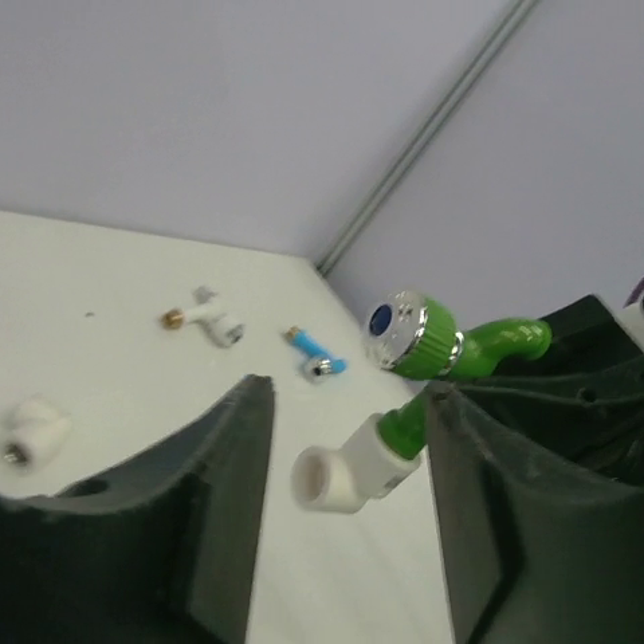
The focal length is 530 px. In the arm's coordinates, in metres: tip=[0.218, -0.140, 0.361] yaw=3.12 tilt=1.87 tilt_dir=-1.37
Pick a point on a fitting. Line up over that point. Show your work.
Fitting: at (340, 472)
Going straight down, the gripper lands: below the picture
Offset right in the picture ~ 0.060 m
Offset up in the picture ~ 0.079 m
Picture right, in the arm's axes = (cos(yaw), sin(yaw)) = (cos(3.12), sin(3.12)) = (-1.000, 0.022)
Picture up, in the arm's axes = (-sin(yaw), cos(yaw)) = (-0.022, -1.000)
Move = offset right * picture right + offset up * picture up = 0.060 * (-1.000, 0.022) + 0.079 * (-0.022, -1.000) = (-0.062, -0.078) m
Target = tip + move = (0.218, -0.140) + (-0.062, -0.078) = (0.156, -0.218) m
Distance to move = sqrt((-0.062)**2 + (-0.078)**2) = 0.100 m
Lined up before the move (within 0.02 m)? 0.100 >= 0.02, so no
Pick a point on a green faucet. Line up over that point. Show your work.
Green faucet: at (467, 352)
Going straight down, the gripper lands: below the picture
Offset right in the picture ~ 0.066 m
Offset up in the picture ~ 0.081 m
Picture right, in the arm's axes = (cos(yaw), sin(yaw)) = (cos(3.12), sin(3.12)) = (-1.000, 0.022)
Picture up, in the arm's axes = (-sin(yaw), cos(yaw)) = (-0.022, -1.000)
Move = offset right * picture right + offset up * picture up = 0.066 * (-1.000, 0.022) + 0.081 * (-0.022, -1.000) = (-0.068, -0.080) m
Target = tip + move = (0.218, -0.140) + (-0.068, -0.080) = (0.150, -0.220) m
Distance to move = sqrt((-0.068)**2 + (-0.080)**2) = 0.105 m
Lined up before the move (within 0.02 m)? 0.105 >= 0.02, so no
